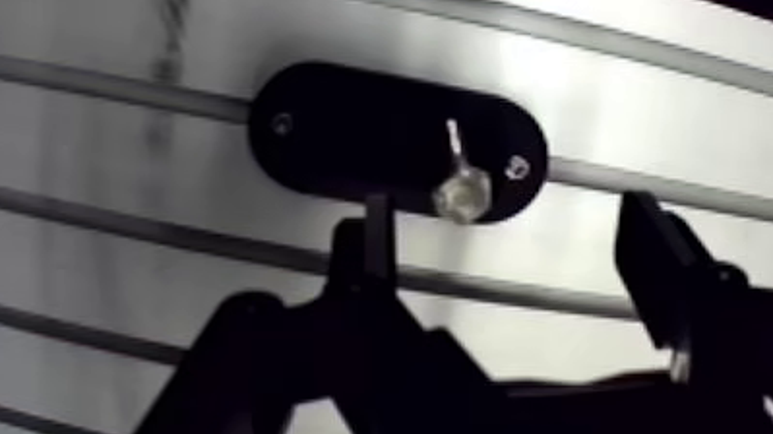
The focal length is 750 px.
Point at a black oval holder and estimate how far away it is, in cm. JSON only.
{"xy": [345, 123], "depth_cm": 24.9}
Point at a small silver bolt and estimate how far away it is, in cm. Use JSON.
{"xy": [518, 167], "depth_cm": 25.3}
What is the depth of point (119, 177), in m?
0.259
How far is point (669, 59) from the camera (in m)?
0.266
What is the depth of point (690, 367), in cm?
10.2
